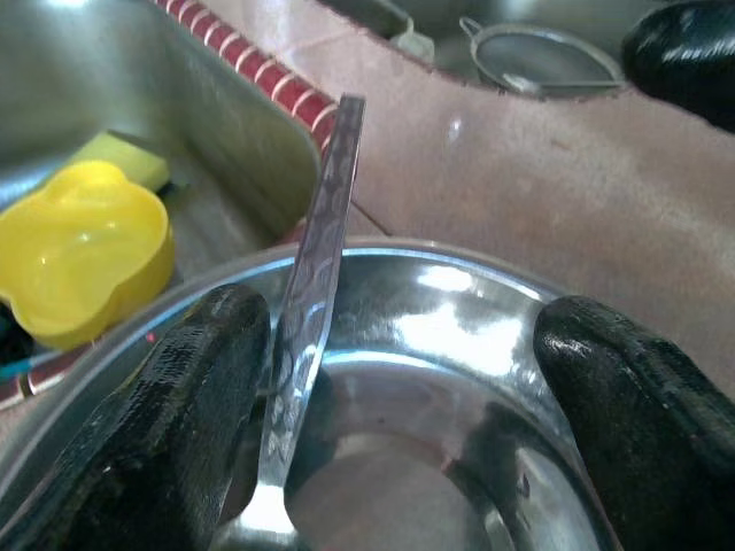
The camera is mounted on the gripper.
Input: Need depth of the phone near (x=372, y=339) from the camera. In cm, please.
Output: The camera can't see the phone from here.
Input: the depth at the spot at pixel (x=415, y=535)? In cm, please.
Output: 11.5 centimeters
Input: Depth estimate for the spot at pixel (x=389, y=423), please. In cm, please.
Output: 12.7 centimeters
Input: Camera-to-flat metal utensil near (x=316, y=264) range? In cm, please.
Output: 11.4 centimeters
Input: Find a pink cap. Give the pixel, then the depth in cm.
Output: This photo doesn't show any pink cap.
